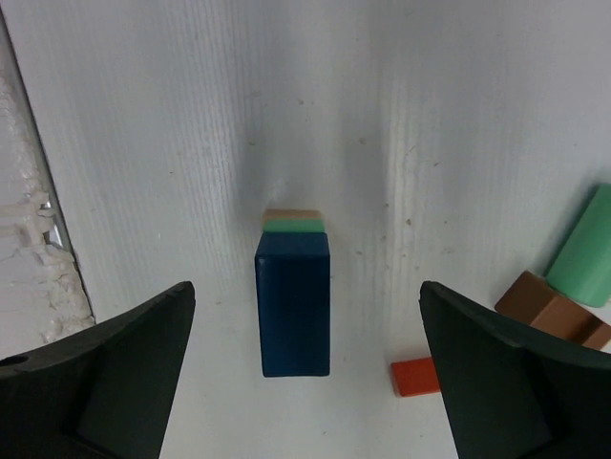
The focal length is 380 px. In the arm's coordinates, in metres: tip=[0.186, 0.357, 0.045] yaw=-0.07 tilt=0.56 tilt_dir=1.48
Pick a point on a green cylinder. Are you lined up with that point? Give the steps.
Green cylinder: at (584, 251)
Spot straight below the gripper: (309, 280)
Gap right in the picture ≈ 0.139 m
Gap up in the picture ≈ -0.002 m
Picture right, in the arm's axes = (cos(yaw), sin(yaw)) = (cos(-0.07), sin(-0.07)) = (0.998, -0.070)
Picture up, in the arm's axes = (-sin(yaw), cos(yaw)) = (0.070, 0.998)
Move = gap right · picture right + gap up · picture up = 0.139 · (0.998, -0.070) + (-0.002) · (0.070, 0.998) = (0.139, -0.012) m
New position = tip + move = (0.186, 0.357) + (0.139, -0.012) = (0.325, 0.345) m
Distance to move = √(0.139² + (-0.012)²) = 0.140 m
Lined up (within 0.02 m)? 0.140 ≥ 0.02, so no
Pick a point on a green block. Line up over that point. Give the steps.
Green block: at (294, 226)
Spot straight below the gripper: (309, 280)
Gap right in the picture ≈ -0.007 m
Gap up in the picture ≈ 0.013 m
Picture right, in the arm's axes = (cos(yaw), sin(yaw)) = (cos(-0.07), sin(-0.07)) = (0.998, -0.070)
Picture up, in the arm's axes = (-sin(yaw), cos(yaw)) = (0.070, 0.998)
Move = gap right · picture right + gap up · picture up = -0.007 · (0.998, -0.070) + 0.013 · (0.070, 0.998) = (-0.006, 0.013) m
New position = tip + move = (0.186, 0.357) + (-0.006, 0.013) = (0.180, 0.370) m
Distance to move = √((-0.006)² + 0.013²) = 0.014 m
Lined up before the move (within 0.02 m)? 0.014 < 0.02, so yes
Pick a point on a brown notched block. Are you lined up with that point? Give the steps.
Brown notched block: at (549, 311)
Spot straight below the gripper: (309, 280)
Gap right in the picture ≈ 0.123 m
Gap up in the picture ≈ -0.033 m
Picture right, in the arm's axes = (cos(yaw), sin(yaw)) = (cos(-0.07), sin(-0.07)) = (0.998, -0.070)
Picture up, in the arm's axes = (-sin(yaw), cos(yaw)) = (0.070, 0.998)
Move = gap right · picture right + gap up · picture up = 0.123 · (0.998, -0.070) + (-0.033) · (0.070, 0.998) = (0.120, -0.042) m
New position = tip + move = (0.186, 0.357) + (0.120, -0.042) = (0.306, 0.315) m
Distance to move = √(0.120² + (-0.042)²) = 0.127 m
Lined up (within 0.02 m)? 0.127 ≥ 0.02, so no
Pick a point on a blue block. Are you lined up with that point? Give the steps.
Blue block: at (294, 304)
Spot straight below the gripper: (309, 280)
Gap right in the picture ≈ -0.006 m
Gap up in the picture ≈ -0.009 m
Picture right, in the arm's axes = (cos(yaw), sin(yaw)) = (cos(-0.07), sin(-0.07)) = (0.998, -0.070)
Picture up, in the arm's axes = (-sin(yaw), cos(yaw)) = (0.070, 0.998)
Move = gap right · picture right + gap up · picture up = -0.006 · (0.998, -0.070) + (-0.009) · (0.070, 0.998) = (-0.007, -0.009) m
New position = tip + move = (0.186, 0.357) + (-0.007, -0.009) = (0.179, 0.348) m
Distance to move = √((-0.007)² + (-0.009)²) = 0.011 m
Lined up (within 0.02 m)? 0.011 < 0.02, so yes
